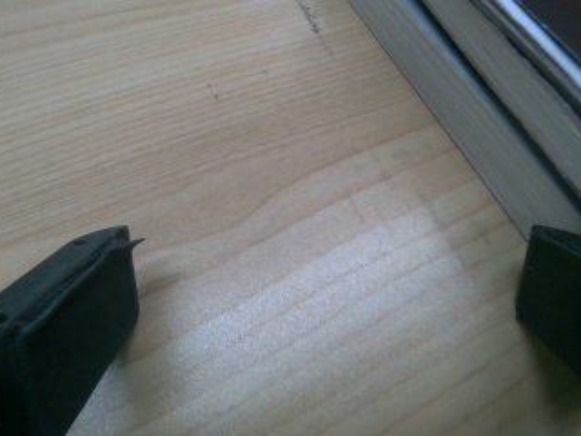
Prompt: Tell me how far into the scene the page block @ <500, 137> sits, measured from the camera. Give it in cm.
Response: Roughly 10.1 cm from the viewpoint.

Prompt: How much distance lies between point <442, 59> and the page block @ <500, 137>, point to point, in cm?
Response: That's roughly 2.8 cm.

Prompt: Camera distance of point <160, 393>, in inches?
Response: 3.5 in or so.

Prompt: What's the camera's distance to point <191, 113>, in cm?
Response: The camera is 12.3 cm from point <191, 113>.

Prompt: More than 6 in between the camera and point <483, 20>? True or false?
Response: false

